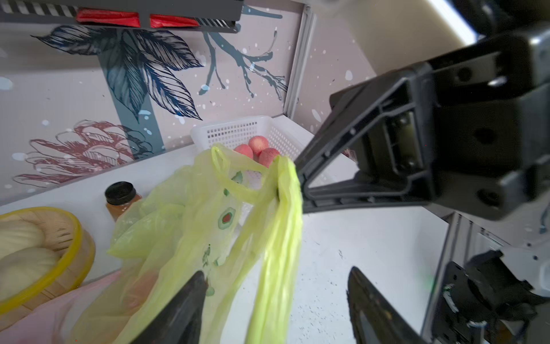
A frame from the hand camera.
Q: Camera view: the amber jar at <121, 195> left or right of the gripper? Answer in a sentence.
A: The amber jar at <121, 195> is positioned to the gripper's left.
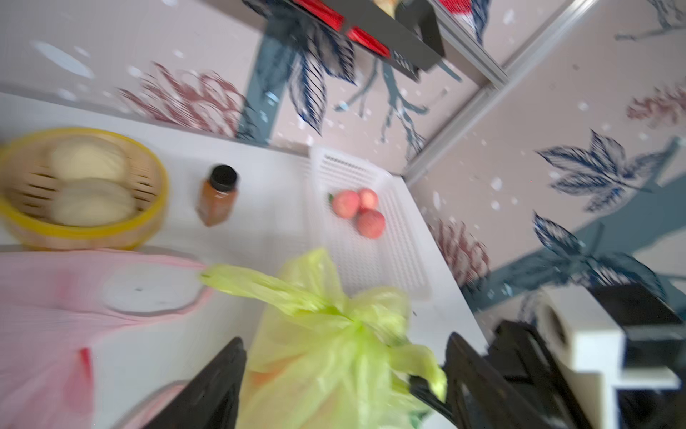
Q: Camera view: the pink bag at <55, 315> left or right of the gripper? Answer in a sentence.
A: The pink bag at <55, 315> is positioned to the gripper's left.
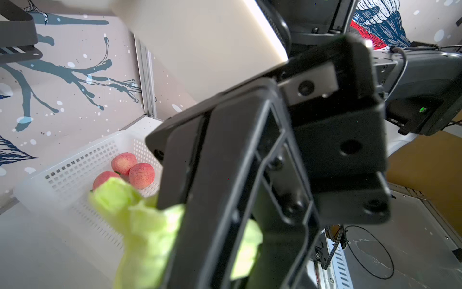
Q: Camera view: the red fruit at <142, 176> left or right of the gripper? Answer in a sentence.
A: The red fruit at <142, 176> is positioned to the gripper's left.
